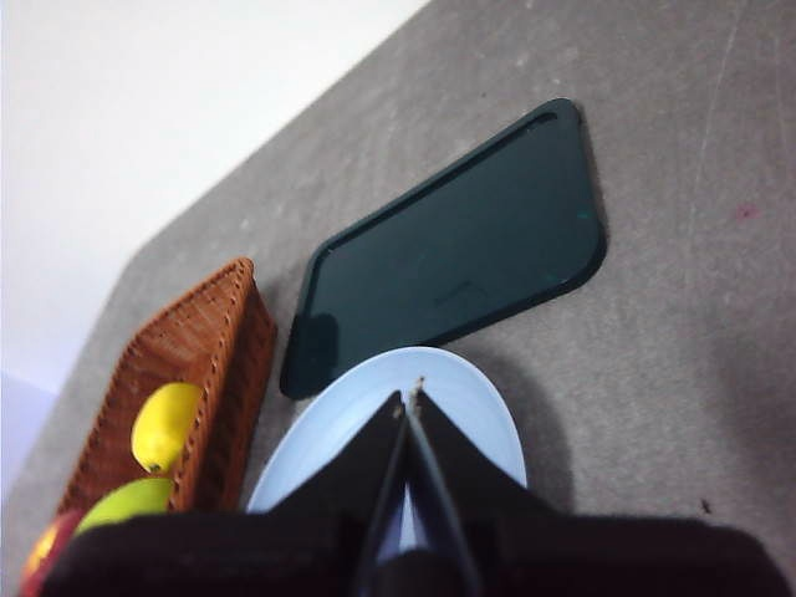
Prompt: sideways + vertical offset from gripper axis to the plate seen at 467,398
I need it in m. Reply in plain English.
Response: The in-plane displacement from the gripper axis to the plate seen at 467,398 amounts to 0.029 m right and 0.079 m down.

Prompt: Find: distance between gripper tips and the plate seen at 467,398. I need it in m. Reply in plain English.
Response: Measured from the fingertips, the plate seen at 467,398 is 0.166 m away.

